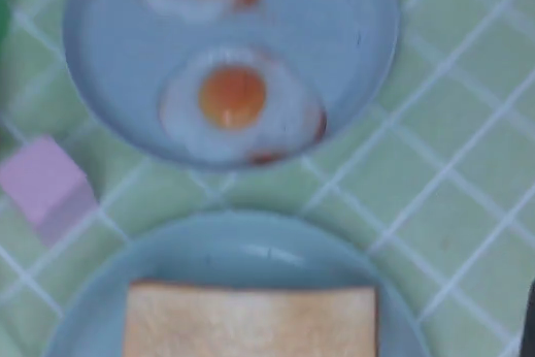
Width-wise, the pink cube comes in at 0.034 meters.
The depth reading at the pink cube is 0.460 meters.
